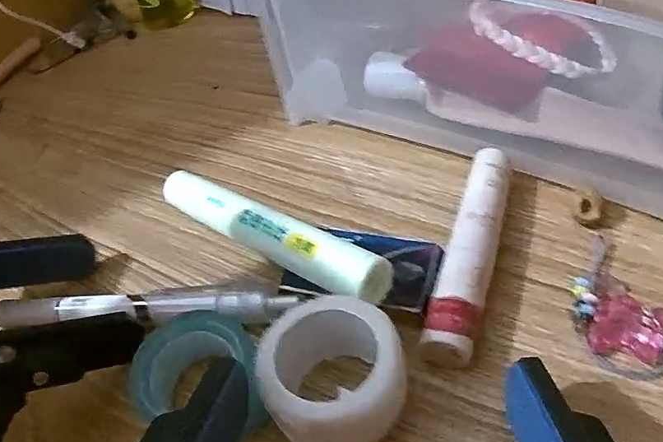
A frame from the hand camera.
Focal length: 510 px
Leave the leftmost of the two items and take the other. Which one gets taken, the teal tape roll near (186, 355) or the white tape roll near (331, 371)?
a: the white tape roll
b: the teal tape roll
a

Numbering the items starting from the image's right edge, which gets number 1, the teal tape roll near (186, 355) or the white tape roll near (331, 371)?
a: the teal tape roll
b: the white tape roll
b

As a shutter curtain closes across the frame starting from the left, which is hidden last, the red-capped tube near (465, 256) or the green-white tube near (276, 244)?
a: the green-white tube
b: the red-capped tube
b

